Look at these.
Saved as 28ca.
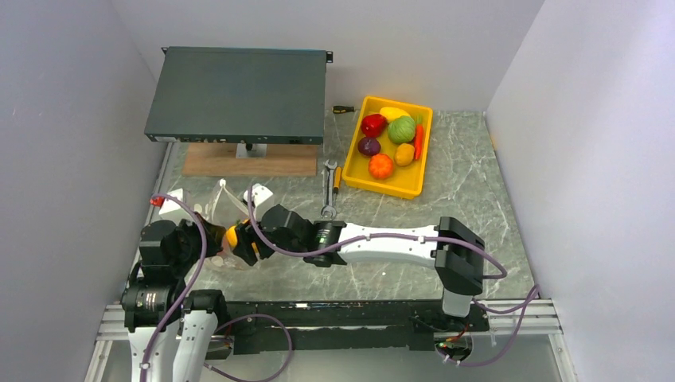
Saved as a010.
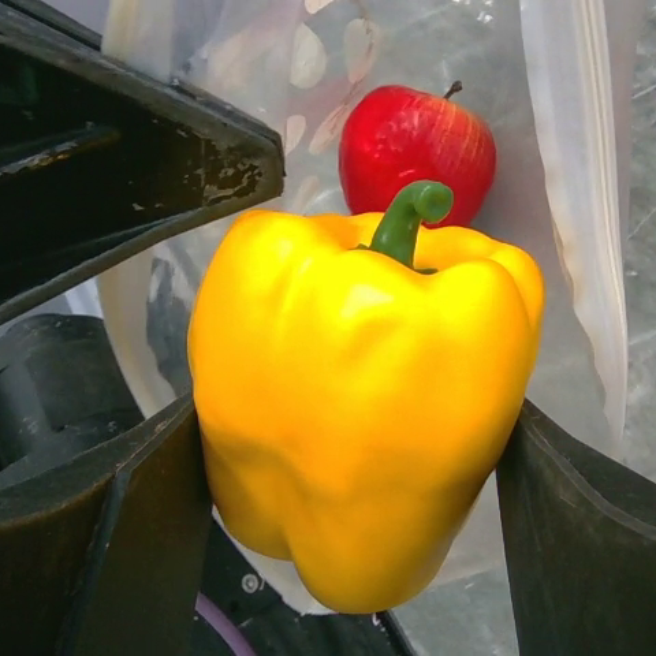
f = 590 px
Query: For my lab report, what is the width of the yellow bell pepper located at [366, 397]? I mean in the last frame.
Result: about 6 centimeters
